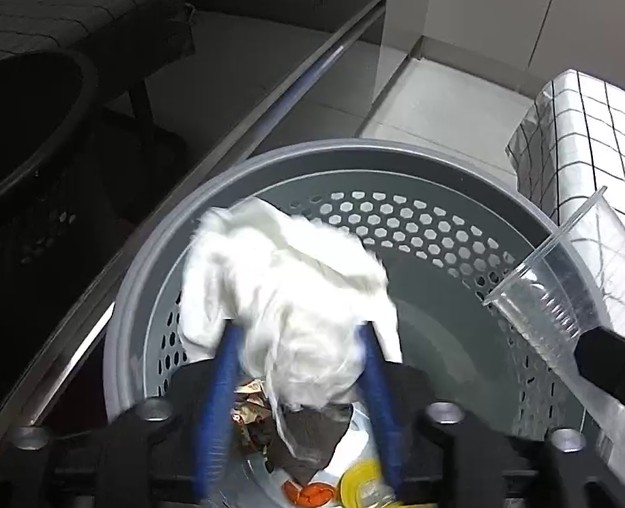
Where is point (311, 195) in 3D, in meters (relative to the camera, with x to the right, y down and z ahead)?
(-0.001, -0.039, 0.276)

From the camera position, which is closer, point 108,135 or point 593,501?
point 593,501

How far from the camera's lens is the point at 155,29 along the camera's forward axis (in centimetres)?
22.3

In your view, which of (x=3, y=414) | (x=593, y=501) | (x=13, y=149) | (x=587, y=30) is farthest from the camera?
(x=587, y=30)

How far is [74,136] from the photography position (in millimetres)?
206

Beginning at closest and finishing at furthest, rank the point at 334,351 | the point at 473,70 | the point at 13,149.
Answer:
the point at 334,351 < the point at 13,149 < the point at 473,70

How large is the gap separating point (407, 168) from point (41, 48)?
228 mm

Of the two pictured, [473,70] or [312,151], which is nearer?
[312,151]

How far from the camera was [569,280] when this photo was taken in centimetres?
12.4

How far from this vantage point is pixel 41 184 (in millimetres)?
197

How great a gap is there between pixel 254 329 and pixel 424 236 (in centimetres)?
21.3

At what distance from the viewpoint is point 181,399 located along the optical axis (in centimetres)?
8.6

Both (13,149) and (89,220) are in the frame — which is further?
(89,220)

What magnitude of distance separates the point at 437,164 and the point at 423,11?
1021 mm

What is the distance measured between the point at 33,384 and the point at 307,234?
0.238m

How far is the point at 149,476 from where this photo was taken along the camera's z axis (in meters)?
0.061

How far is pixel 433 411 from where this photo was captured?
78mm

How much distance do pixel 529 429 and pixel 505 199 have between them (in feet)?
0.478

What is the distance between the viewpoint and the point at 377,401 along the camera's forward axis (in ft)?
0.280

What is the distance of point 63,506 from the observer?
0.195 ft

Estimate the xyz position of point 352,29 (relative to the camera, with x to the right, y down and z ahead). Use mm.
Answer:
(62, -335, 560)

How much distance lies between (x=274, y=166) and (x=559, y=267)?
0.566 feet

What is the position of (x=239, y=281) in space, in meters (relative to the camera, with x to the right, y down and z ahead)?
(-0.021, 0.008, 0.117)
